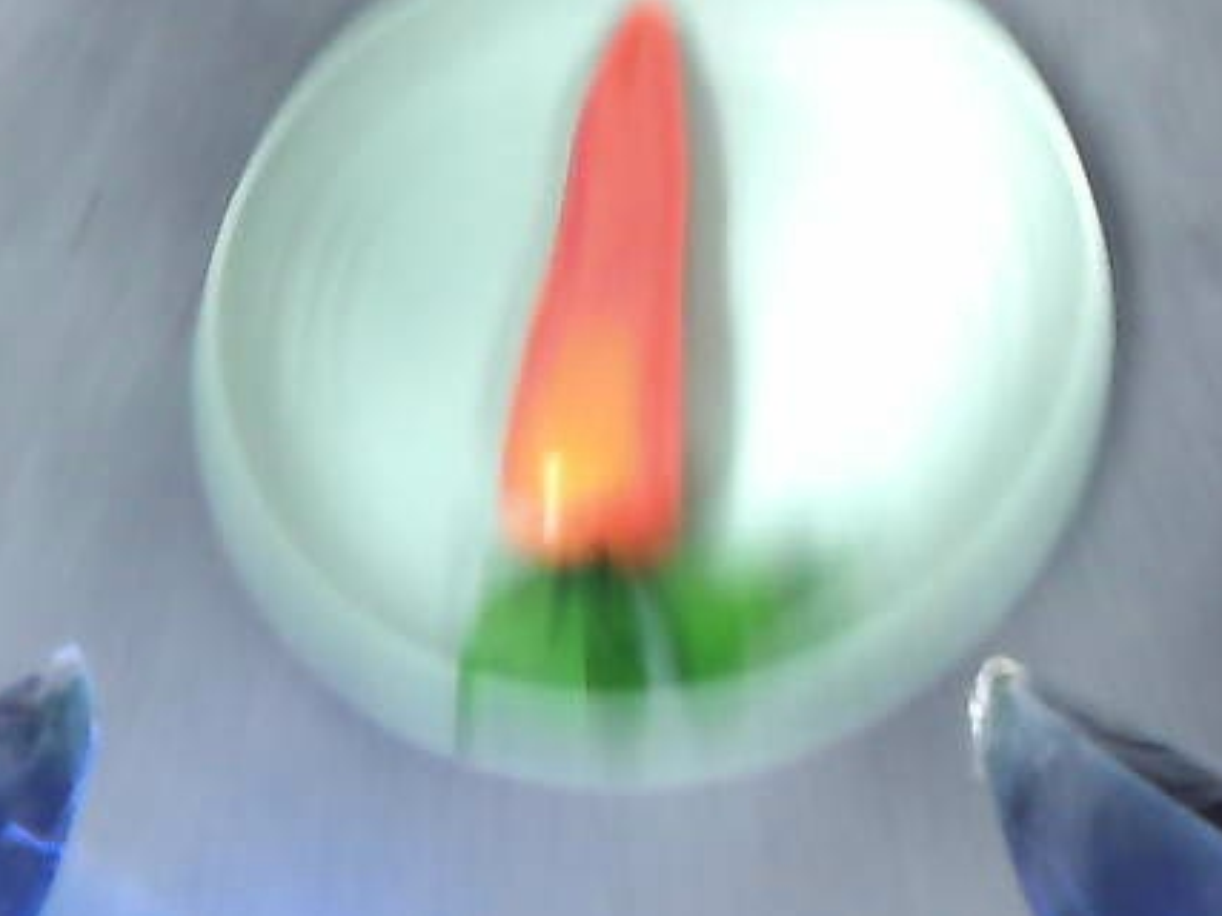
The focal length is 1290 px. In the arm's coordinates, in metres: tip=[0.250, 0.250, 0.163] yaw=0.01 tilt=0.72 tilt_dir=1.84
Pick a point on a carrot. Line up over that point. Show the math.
Carrot: pixel (608, 313)
Spot straight below the gripper: (698, 791)
Error right in the image ~ -0.012 m
Error up in the image ~ 0.096 m
Image right, in the arm's axes = (cos(yaw), sin(yaw)) = (cos(0.01), sin(0.01)) = (1.000, 0.010)
Image up, in the arm's axes = (-sin(yaw), cos(yaw)) = (-0.010, 1.000)
Move = error right * image right + error up * image up = -0.012 * (1.000, 0.010) + 0.096 * (-0.010, 1.000) = (-0.013, 0.096) m
New position = tip + move = (0.250, 0.250) + (-0.013, 0.096) = (0.237, 0.346) m
Length of the move = sqrt((-0.013)**2 + 0.096**2) = 0.097 m
Lined up before the move (within 0.02 m)? 0.097 >= 0.02, so no
